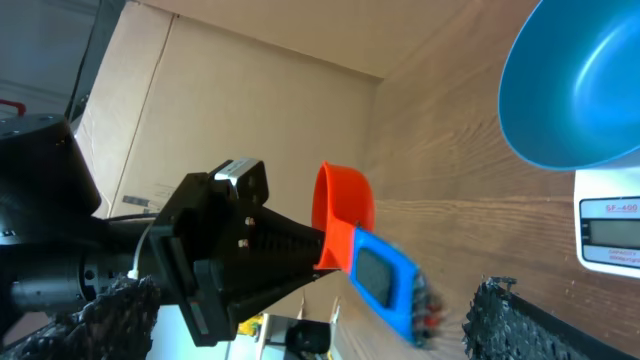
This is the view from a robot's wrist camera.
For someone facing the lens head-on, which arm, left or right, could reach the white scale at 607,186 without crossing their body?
Left
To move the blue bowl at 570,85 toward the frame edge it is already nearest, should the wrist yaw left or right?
Left
